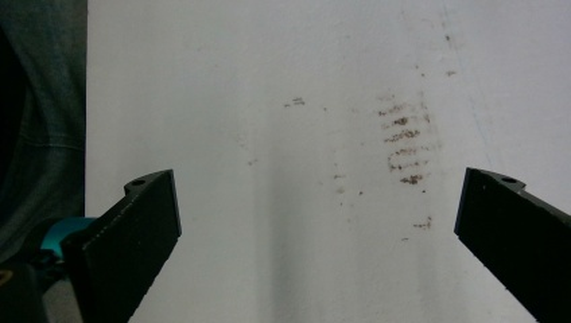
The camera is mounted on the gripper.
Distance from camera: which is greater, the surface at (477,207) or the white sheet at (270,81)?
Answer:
white sheet at (270,81)
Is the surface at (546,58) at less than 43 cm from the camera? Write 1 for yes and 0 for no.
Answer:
1
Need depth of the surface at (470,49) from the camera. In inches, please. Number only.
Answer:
9.4
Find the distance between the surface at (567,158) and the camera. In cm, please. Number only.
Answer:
22.3
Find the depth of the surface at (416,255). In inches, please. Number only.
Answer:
8.1
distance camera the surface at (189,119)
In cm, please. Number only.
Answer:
22.3
